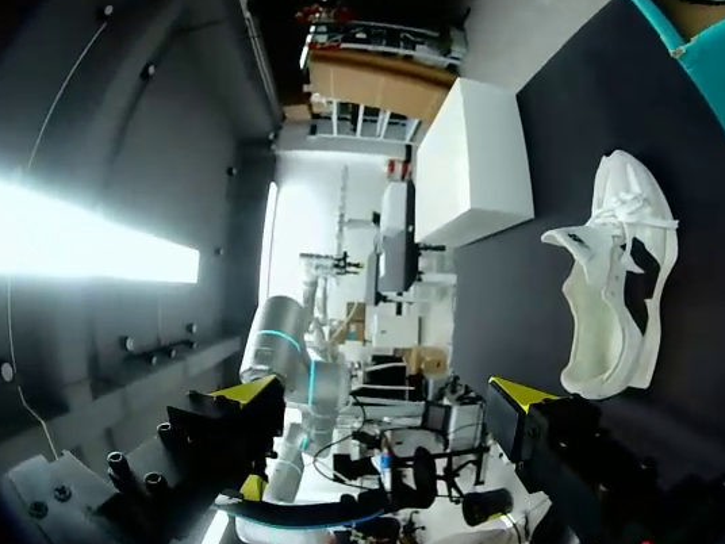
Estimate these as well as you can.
[request] Is the spot at pixel (x=294, y=75) nearer than 10 m to the camera or not?
(1) No
(2) Yes
[reply] 2
[request] Out of the spot at pixel (x=445, y=136) and the spot at pixel (x=276, y=405), which is closer in?
(1) the spot at pixel (x=276, y=405)
(2) the spot at pixel (x=445, y=136)
[reply] 1
[request] Tell me the distance from the viewpoint to the spot at pixel (x=479, y=188).
(1) 0.72 m
(2) 0.45 m
[reply] 2
[request] I'd like to know which is nearer the camera: the spot at pixel (x=440, y=355) or the spot at pixel (x=271, y=272).
(1) the spot at pixel (x=271, y=272)
(2) the spot at pixel (x=440, y=355)
[reply] 2
